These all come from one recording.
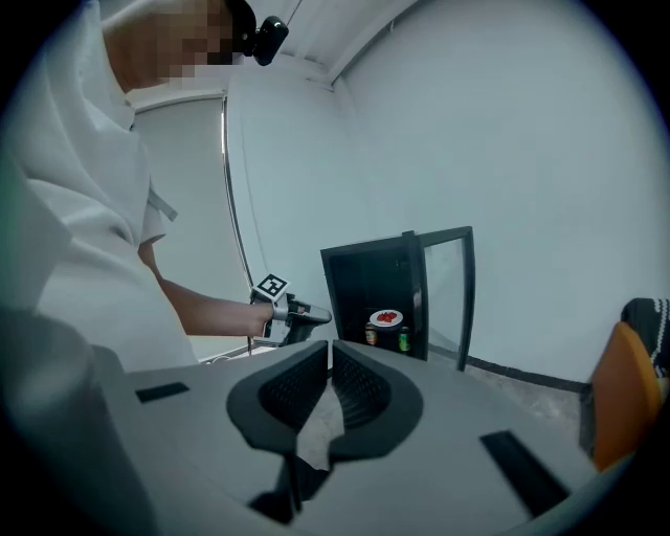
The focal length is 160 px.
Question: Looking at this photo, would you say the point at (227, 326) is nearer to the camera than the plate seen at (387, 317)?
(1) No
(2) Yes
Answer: (2) Yes

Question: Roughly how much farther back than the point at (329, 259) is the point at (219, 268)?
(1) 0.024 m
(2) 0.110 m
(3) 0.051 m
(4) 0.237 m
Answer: (4) 0.237 m

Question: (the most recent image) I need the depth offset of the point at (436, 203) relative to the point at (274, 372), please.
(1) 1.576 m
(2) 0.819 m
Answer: (2) 0.819 m

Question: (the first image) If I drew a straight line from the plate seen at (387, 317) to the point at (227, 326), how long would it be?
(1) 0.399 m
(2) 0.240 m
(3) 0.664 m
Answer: (3) 0.664 m

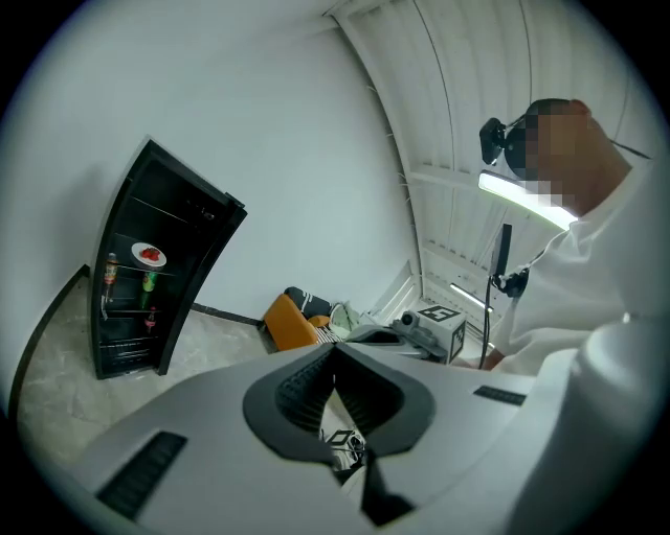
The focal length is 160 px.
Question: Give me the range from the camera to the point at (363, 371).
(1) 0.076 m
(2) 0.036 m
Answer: (1) 0.076 m

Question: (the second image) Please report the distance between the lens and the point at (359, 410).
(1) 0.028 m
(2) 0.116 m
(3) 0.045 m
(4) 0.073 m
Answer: (4) 0.073 m

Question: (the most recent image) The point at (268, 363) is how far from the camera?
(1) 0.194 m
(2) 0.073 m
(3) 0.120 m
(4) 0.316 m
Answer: (2) 0.073 m

